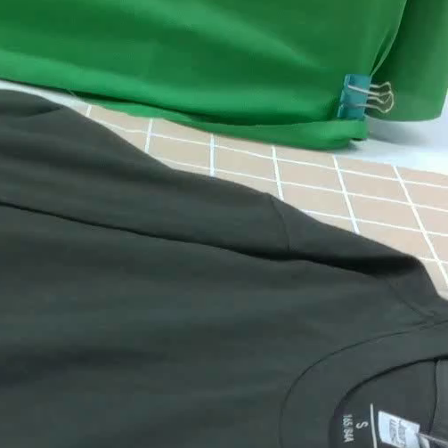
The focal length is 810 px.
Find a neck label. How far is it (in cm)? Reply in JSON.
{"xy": [399, 431], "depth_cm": 37.2}
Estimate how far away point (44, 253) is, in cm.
44.2
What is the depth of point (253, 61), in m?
0.612
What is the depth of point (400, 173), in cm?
61.8
